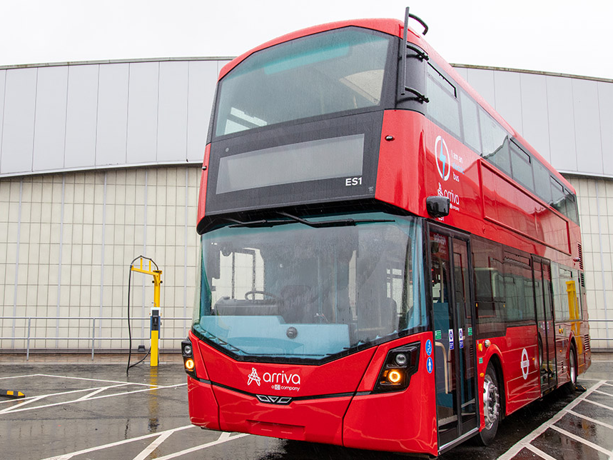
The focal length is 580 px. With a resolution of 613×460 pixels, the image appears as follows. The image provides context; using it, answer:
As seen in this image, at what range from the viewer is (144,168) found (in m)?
19.2

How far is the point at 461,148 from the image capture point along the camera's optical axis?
619cm

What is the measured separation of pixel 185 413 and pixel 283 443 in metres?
2.35

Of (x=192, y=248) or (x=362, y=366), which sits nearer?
(x=362, y=366)

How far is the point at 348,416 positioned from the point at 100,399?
20.1 ft

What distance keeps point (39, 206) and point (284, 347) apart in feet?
53.9

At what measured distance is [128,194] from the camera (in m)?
19.1

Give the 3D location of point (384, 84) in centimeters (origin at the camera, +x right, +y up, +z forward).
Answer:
(70, 131, 518)

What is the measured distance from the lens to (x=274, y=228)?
528cm

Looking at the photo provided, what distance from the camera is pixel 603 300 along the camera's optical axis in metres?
20.3

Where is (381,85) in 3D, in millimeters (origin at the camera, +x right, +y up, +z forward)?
(677, 1306, 5200)

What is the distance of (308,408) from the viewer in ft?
15.6

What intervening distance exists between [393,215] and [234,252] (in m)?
1.56

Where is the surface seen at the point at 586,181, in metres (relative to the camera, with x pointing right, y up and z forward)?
(10.17, 1.75, 20.88)

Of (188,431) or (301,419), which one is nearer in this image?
(301,419)

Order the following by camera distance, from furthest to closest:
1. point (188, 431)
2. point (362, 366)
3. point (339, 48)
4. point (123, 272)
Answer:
point (123, 272)
point (188, 431)
point (339, 48)
point (362, 366)

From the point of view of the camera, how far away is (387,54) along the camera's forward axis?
5313mm

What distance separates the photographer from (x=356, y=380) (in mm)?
4633

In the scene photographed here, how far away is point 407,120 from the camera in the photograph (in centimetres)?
503

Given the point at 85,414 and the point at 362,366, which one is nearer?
the point at 362,366

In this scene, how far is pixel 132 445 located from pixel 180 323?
12392mm

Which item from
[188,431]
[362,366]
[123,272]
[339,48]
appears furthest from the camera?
[123,272]

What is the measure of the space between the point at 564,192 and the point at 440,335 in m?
7.36
